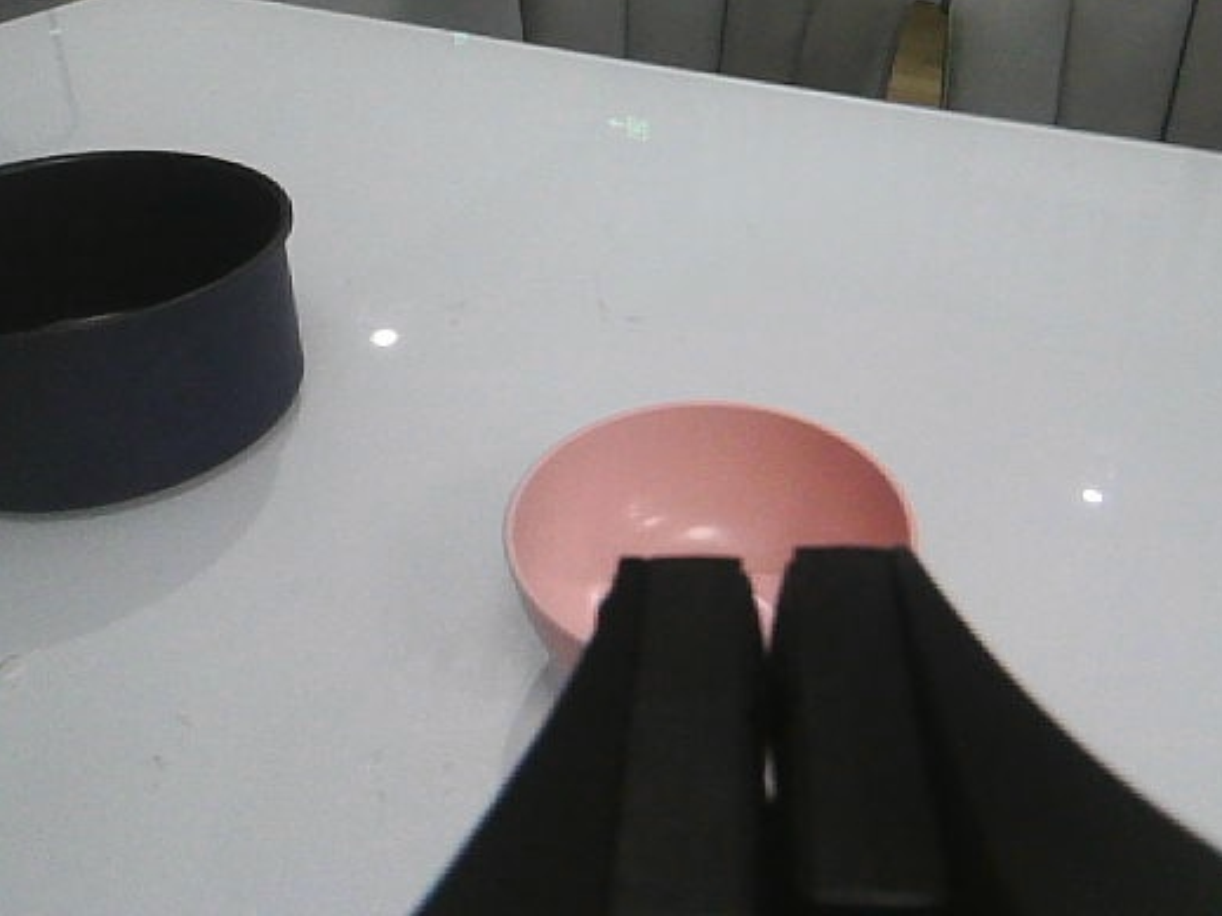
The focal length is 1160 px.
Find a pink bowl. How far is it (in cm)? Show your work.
Position in the image: (686, 479)
Edges: (507, 555), (894, 482)
Apparent size = sqrt((894 - 507)^2 + (555 - 482)^2) = 394 px
Physical size: about 13.5 cm
Distance = focal length * physical size / apparent size = 1160 * 13.5 / 394 = 39.7 cm
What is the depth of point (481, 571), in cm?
43.8
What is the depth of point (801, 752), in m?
0.084
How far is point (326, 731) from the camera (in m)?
0.371
